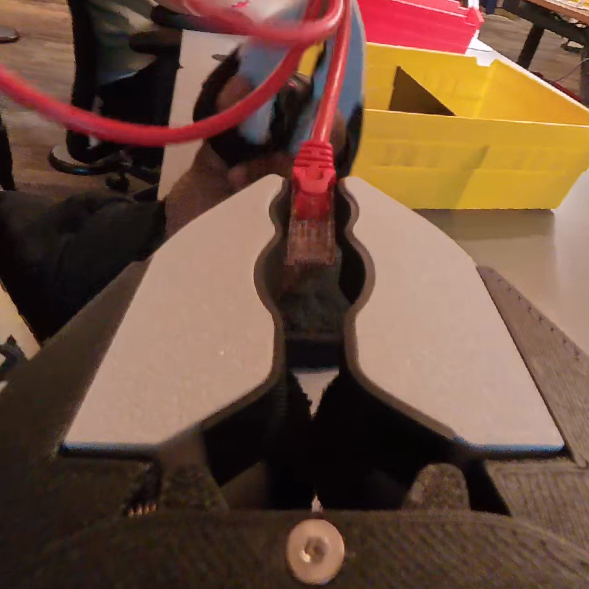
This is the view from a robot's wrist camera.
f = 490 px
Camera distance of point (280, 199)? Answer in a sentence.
Point (280, 199) has a depth from the camera of 11 centimetres.
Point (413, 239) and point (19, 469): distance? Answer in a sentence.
As the crow flies, point (413, 239) to point (19, 469) is 8 centimetres.
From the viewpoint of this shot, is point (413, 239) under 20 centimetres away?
Yes.
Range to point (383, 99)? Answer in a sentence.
The z-distance from the camera to point (383, 99) is 57 centimetres.
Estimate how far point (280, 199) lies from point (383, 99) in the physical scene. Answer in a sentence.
In the real scene, point (383, 99) and point (280, 199) are separated by 52 centimetres, point to point.
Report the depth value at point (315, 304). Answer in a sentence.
Measured from the camera, point (315, 304) is 32 centimetres away.
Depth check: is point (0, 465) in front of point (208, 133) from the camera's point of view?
Yes.
